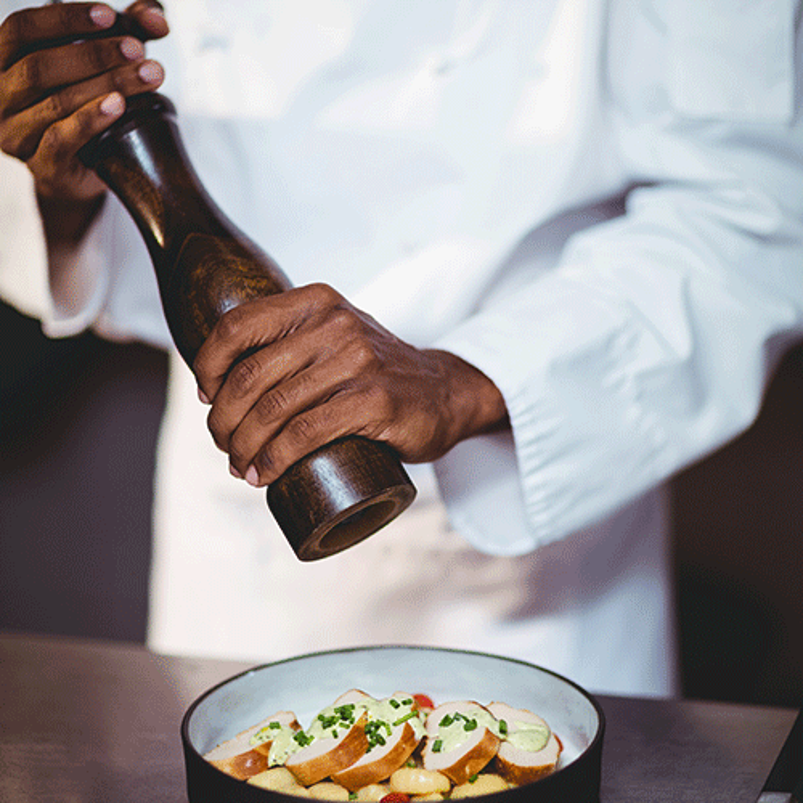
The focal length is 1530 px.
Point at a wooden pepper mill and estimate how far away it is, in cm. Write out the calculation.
Position in the image: (217, 286)
Opposite edges: (121, 119), (362, 537)
Apparent size = √((362 − 121)² + (537 − 119)²) = 482 px
Actual size ≈ 24.4 cm
Depth = focal length × actual size ÷ apparent size = 1530 × 24.4 ÷ 482 = 77.5 cm
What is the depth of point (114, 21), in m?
0.819
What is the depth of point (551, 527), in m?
0.963
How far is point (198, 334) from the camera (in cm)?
77.3
